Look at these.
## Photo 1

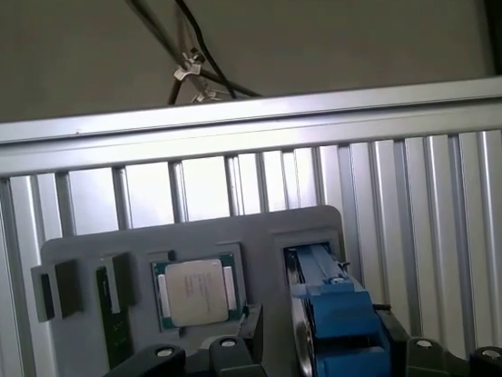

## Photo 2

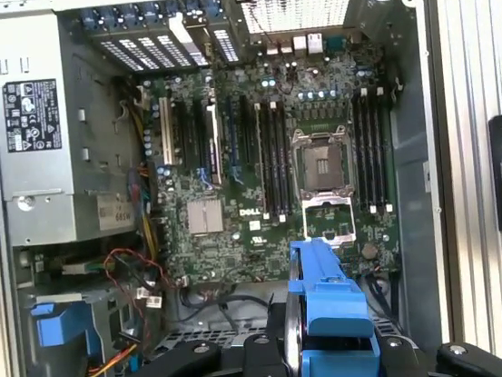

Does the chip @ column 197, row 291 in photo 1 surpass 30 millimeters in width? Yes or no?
yes
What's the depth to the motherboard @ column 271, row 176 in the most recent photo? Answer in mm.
469
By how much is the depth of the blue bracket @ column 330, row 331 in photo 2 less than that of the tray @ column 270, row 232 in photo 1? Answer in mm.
143
